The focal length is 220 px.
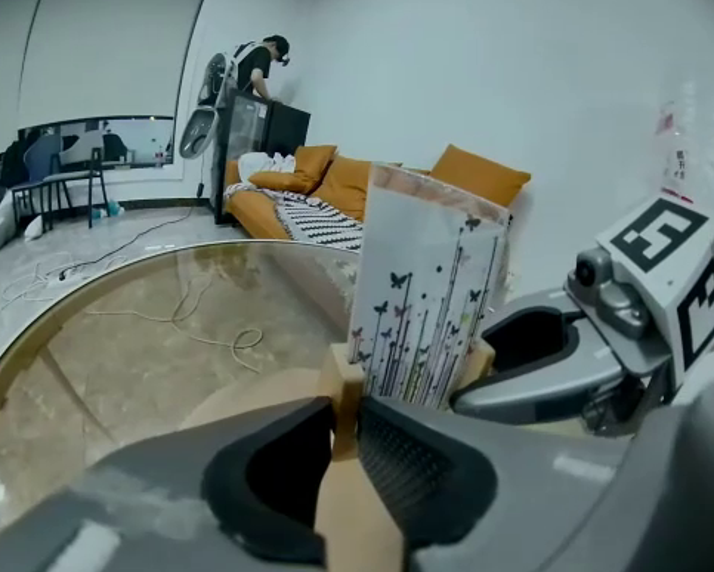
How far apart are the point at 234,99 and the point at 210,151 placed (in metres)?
0.614

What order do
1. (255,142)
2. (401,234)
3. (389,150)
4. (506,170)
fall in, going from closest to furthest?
(401,234), (506,170), (389,150), (255,142)

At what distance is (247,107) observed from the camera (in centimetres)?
121.5

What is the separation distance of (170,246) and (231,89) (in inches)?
44.91

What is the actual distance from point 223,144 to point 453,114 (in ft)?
4.830

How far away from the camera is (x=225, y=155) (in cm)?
131.0

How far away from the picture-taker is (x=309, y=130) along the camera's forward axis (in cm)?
160.7

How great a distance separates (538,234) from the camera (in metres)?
0.724

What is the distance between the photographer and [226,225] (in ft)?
5.100

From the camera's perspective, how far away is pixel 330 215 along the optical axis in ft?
3.090

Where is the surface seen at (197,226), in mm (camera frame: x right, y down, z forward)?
(-1201, -451, 1416)

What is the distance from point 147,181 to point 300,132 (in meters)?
1.519

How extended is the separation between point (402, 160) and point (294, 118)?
1.082m

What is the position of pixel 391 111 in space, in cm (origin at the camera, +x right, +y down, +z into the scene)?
(20.8, -98.3, 106.8)

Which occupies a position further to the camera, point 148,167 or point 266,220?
point 148,167

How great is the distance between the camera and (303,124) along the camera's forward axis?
1.582 meters

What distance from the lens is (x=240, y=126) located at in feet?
4.174

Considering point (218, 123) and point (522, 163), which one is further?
point (218, 123)

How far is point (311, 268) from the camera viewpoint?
1.198 feet

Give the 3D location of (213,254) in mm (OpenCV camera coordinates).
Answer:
(-202, -44, 276)

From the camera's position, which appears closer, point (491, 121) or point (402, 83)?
point (491, 121)

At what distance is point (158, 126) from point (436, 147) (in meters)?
2.425

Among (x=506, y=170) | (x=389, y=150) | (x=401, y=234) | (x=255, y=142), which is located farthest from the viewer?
(x=255, y=142)
